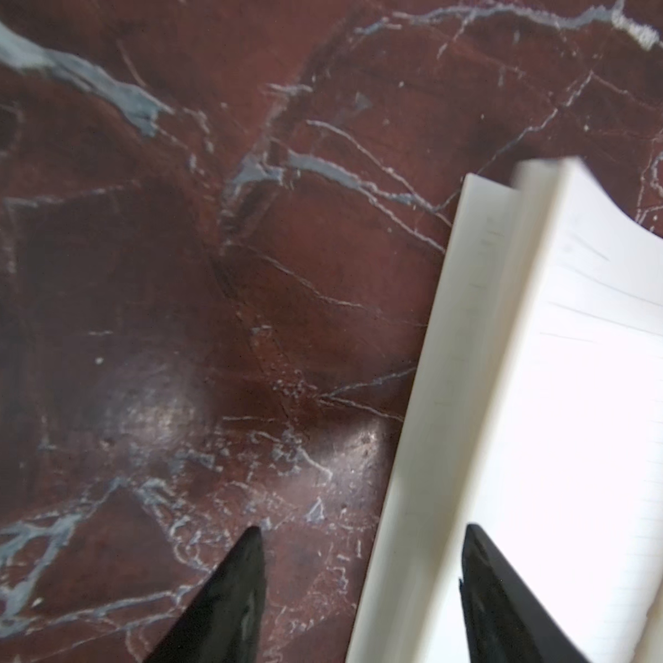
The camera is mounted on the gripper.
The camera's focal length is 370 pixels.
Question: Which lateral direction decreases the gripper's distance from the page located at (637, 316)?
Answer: right

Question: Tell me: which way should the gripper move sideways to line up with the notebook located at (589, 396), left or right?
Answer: right

